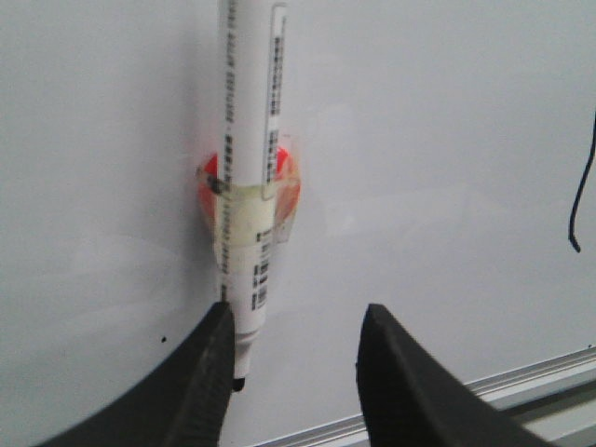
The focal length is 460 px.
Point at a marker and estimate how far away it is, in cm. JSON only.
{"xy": [251, 25], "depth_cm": 9.7}
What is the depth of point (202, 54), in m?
0.121
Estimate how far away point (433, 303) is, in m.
0.185
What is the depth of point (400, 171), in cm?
15.5
